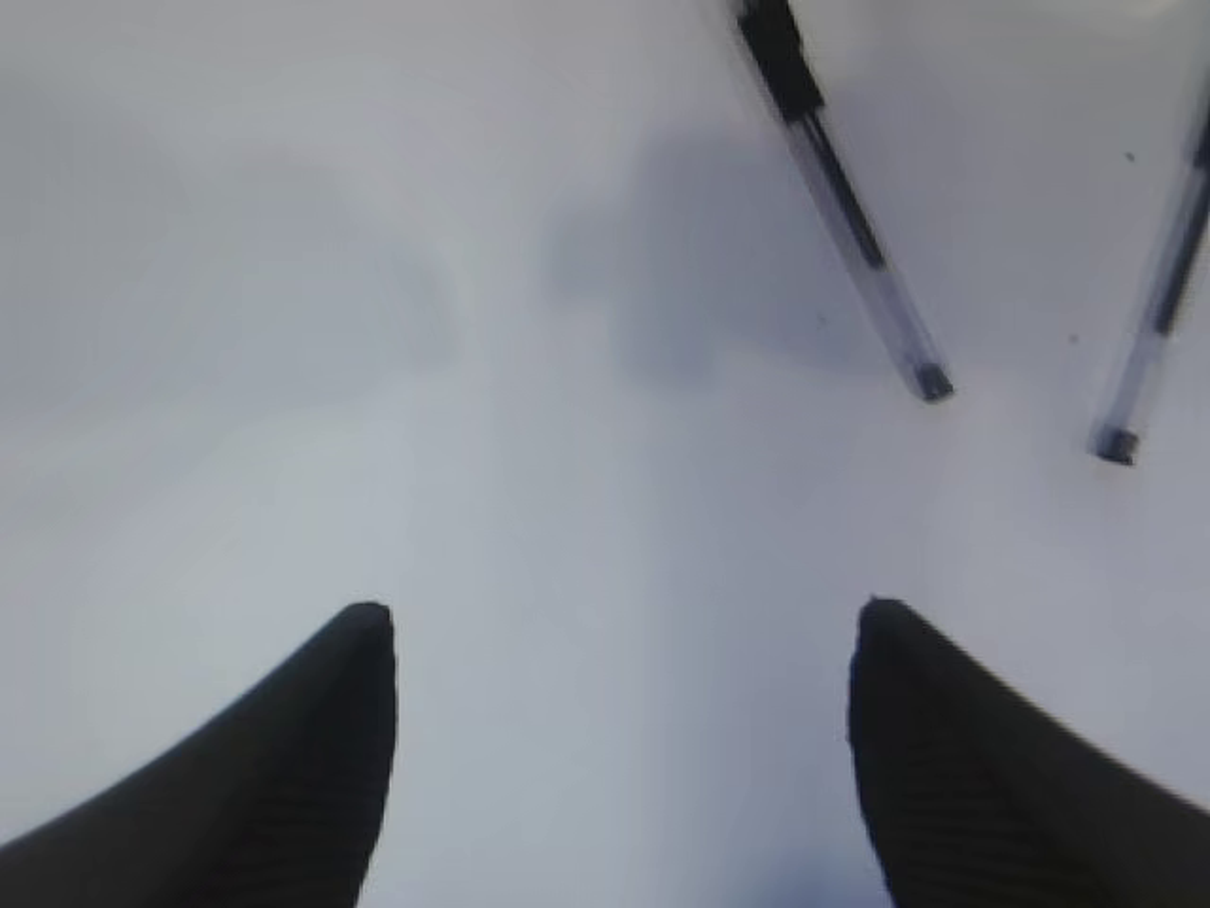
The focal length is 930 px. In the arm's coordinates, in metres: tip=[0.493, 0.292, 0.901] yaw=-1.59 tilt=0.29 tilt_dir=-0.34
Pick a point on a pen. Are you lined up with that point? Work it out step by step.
Pen: pixel (770, 33)
Spot straight below the gripper: (569, 499)
Gap right in the image ≈ 0.048 m
Gap up in the image ≈ 0.119 m
Image right, in the arm's axes = (cos(yaw), sin(yaw)) = (cos(-1.59), sin(-1.59)) = (-0.019, -1.000)
Image up, in the arm's axes = (-sin(yaw), cos(yaw)) = (1.000, -0.019)
Move = gap right * image right + gap up * image up = 0.048 * (-0.019, -1.000) + 0.119 * (1.000, -0.019) = (0.118, -0.050) m
Goal = tip + move = (0.493, 0.292) + (0.118, -0.050) = (0.611, 0.242) m
Distance to move = sqrt(0.118^2 + (-0.050)^2) = 0.128 m
Lined up (within 0.02 m)? 0.128 >= 0.02, so no
